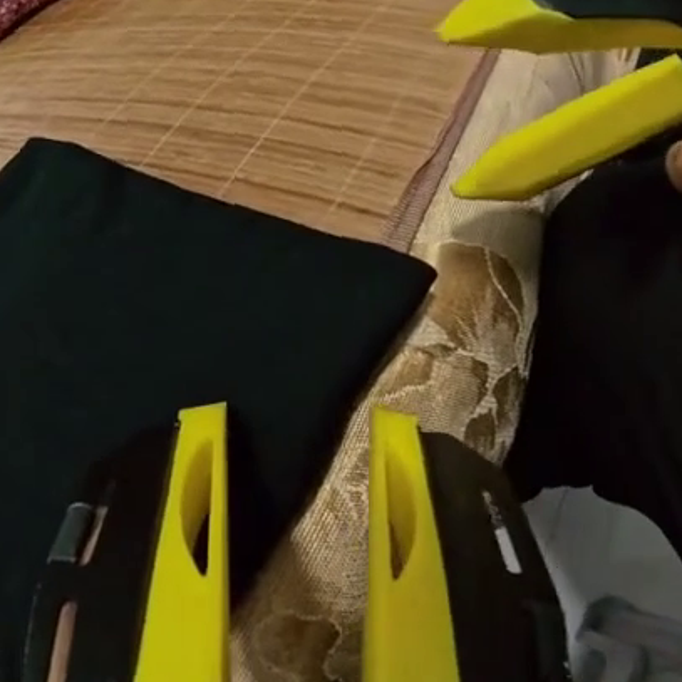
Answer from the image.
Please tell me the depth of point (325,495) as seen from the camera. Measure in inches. 6.3 inches
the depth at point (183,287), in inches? 7.1 inches
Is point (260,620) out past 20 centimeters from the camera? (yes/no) no
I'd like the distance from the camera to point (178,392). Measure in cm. 16.0 centimeters
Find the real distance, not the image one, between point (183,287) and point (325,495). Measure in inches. 3.8 inches
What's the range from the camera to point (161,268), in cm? 18.6 centimeters
